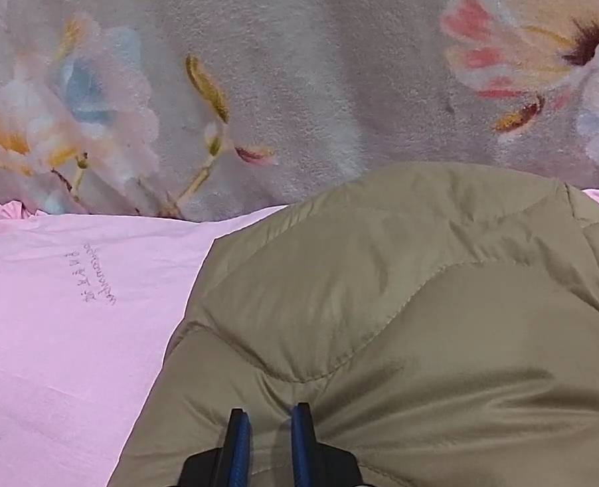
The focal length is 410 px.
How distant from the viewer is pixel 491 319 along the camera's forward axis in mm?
104

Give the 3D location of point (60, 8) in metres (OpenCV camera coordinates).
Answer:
(-0.217, -0.238, 0.296)

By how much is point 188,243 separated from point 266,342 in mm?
248

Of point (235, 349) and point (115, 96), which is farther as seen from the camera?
point (115, 96)

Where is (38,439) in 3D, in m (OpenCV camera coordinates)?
(-0.146, 0.104, 0.175)

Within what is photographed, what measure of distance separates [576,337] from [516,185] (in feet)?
0.275

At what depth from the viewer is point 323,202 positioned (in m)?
0.179

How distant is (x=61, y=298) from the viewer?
27.8 centimetres

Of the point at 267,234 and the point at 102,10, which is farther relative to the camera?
the point at 102,10

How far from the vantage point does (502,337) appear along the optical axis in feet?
0.324

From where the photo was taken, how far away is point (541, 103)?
1.016 feet

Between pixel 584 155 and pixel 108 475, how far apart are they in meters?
0.460

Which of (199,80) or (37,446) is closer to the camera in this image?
(37,446)

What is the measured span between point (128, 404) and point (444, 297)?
0.180m

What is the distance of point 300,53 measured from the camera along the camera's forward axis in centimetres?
31.6

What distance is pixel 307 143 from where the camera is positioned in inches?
14.32

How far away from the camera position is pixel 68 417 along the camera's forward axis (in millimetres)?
190
